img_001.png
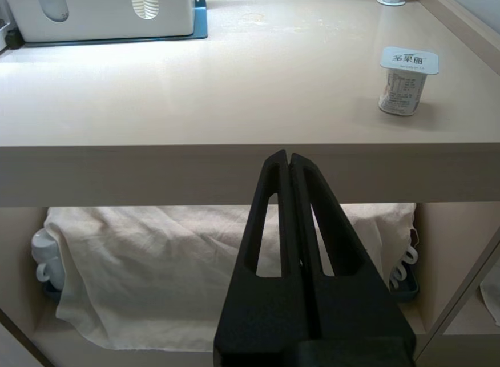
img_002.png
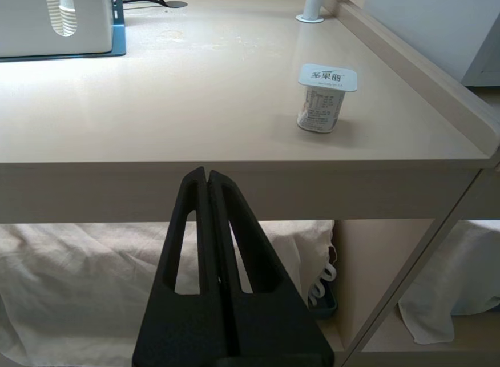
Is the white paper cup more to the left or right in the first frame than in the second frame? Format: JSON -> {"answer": "right"}
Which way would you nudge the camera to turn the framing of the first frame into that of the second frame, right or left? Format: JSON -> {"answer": "right"}
